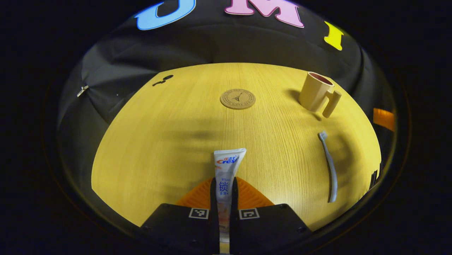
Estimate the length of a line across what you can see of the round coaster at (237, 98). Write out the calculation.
True span ≈ 9.3 cm
Edges: (220, 98), (255, 98)
Span in pixels = 255 - 220 = 35 px
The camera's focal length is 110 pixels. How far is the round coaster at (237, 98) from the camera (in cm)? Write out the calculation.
Distance from the camera = focal length * true span / span in pixels = 110 * 9.3 / 35 = 29.2 cm
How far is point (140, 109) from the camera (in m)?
0.28
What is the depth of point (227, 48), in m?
0.38
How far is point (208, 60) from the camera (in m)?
0.45
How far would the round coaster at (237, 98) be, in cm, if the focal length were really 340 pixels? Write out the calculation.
Distance from the camera = focal length * true span / span in pixels = 340 * 9.3 / 35 = 90.3 cm
